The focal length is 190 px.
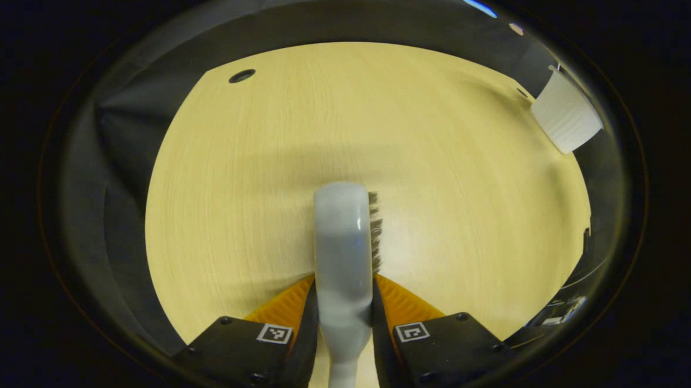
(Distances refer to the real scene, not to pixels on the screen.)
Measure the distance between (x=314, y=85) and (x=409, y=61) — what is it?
0.699ft

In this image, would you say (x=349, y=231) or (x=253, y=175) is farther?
(x=253, y=175)

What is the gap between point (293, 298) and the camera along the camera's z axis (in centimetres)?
9.9

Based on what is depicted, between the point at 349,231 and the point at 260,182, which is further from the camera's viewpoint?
the point at 260,182

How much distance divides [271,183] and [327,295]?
4.61 inches

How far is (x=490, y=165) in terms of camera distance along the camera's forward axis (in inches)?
7.12

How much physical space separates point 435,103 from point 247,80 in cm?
30.0

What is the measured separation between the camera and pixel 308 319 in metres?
0.079

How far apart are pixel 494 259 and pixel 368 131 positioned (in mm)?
208

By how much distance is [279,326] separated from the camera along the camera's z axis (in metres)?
0.063

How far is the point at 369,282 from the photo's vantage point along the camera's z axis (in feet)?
0.354

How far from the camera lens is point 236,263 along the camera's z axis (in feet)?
0.437

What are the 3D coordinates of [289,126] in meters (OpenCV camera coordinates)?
(-0.060, -0.083, 0.184)

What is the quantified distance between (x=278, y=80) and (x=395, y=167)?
227 mm

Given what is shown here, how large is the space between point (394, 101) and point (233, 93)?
0.244 meters

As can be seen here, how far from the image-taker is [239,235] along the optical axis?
0.468 ft

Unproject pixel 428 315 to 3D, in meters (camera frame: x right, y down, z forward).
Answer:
(0.046, 0.075, 0.075)

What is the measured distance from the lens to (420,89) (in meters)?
0.222

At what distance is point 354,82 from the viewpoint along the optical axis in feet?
0.716

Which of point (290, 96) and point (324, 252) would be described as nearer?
point (324, 252)

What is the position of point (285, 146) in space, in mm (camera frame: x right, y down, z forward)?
(-59, -54, 175)
